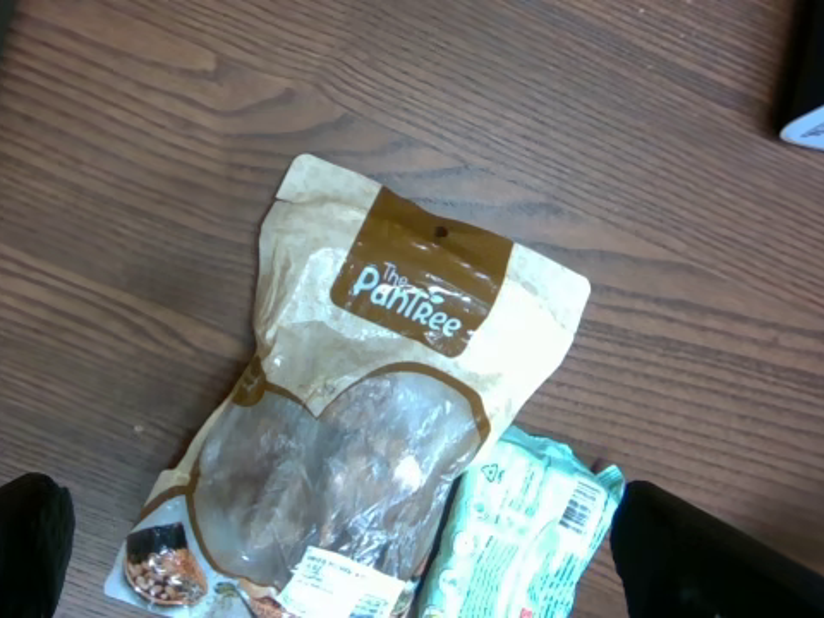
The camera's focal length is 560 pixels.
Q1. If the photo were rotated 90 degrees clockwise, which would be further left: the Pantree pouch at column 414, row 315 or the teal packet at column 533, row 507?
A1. the teal packet

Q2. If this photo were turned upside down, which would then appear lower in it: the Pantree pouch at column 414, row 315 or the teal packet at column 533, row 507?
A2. the Pantree pouch

